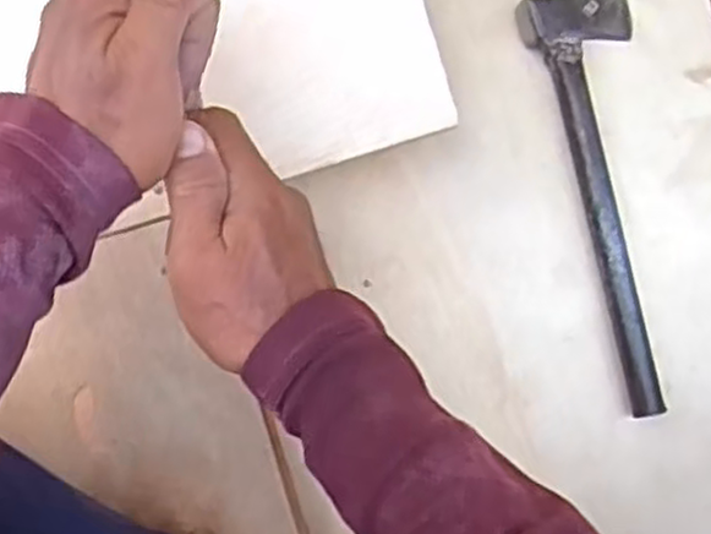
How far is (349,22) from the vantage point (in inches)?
19.18

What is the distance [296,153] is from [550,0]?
7.90 inches

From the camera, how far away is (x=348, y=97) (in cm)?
48.3

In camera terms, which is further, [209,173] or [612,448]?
[612,448]

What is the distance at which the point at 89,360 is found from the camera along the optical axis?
0.48 meters

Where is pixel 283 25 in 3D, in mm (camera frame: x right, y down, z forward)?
(-38, -130, 484)

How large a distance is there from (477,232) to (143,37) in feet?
0.91

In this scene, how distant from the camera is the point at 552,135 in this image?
0.56m

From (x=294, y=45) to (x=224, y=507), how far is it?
0.25 meters

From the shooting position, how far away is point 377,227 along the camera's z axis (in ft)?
1.80

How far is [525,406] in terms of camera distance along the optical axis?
546 mm

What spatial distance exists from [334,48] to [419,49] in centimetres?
4.6

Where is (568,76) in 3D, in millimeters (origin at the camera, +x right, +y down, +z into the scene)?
(136, -120, 549)

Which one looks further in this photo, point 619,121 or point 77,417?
point 619,121

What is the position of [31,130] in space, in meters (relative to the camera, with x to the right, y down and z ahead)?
(-0.120, -0.050, 0.339)

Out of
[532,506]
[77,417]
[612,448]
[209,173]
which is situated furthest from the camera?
[612,448]

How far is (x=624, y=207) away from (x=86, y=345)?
342mm

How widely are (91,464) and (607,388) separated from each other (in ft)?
1.03

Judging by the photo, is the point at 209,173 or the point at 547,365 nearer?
the point at 209,173

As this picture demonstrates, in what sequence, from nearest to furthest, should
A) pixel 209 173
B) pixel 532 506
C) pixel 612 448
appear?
pixel 532 506 → pixel 209 173 → pixel 612 448

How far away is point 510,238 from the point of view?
1.805 ft

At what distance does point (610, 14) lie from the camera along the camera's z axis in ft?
1.86

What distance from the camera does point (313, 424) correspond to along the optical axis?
1.098 ft
